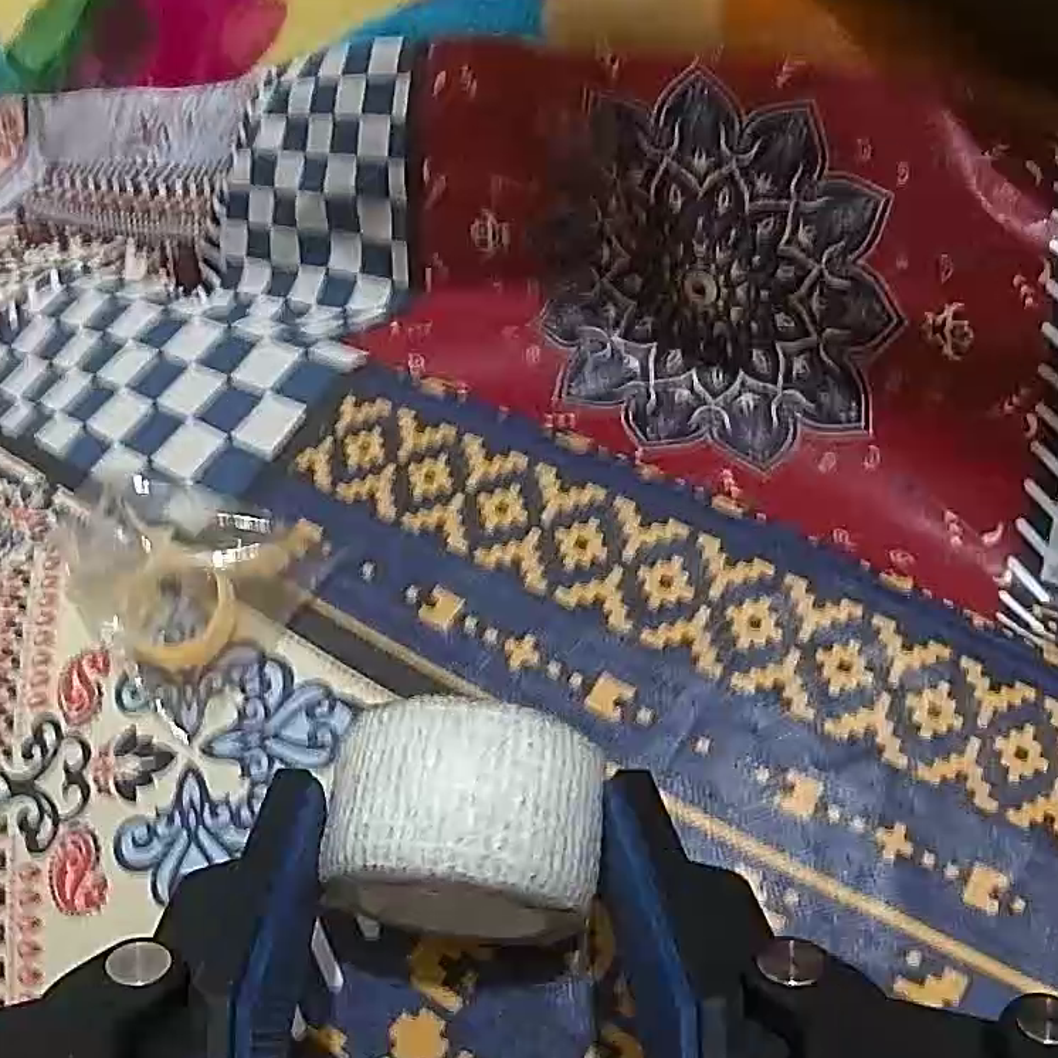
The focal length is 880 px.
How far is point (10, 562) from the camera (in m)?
0.193
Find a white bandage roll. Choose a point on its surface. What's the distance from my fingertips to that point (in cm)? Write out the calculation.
Where the fingertips would meet: pixel (457, 824), depth ~ 12.9 cm
White bandage roll: pixel (464, 813), depth ~ 10.3 cm
Forward = object depth - fingertip depth = 10.3 - 12.9 = -2.6 cm
Right of the fingertips ~ 0.1 cm
Down from the fingertips ~ -0.9 cm
Total distance = sqrt(forward**2 + right**2 + down**2) = sqrt((-2.6)**2 + 0.1**2 + (-0.9)**2) = 2.8 cm
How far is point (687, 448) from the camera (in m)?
0.226
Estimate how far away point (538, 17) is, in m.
0.214
